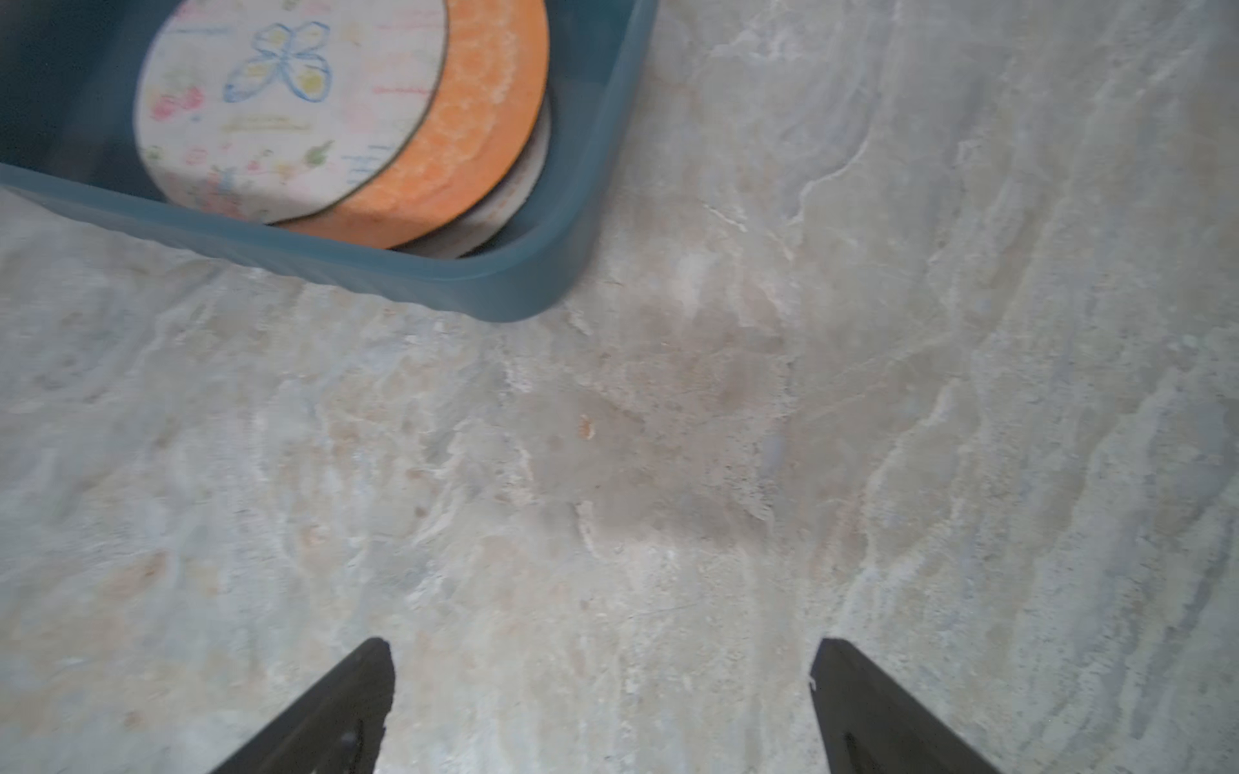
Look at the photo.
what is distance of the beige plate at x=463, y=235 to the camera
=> 223 mm
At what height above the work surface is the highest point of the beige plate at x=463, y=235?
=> 16 mm
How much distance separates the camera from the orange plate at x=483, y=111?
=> 220 mm
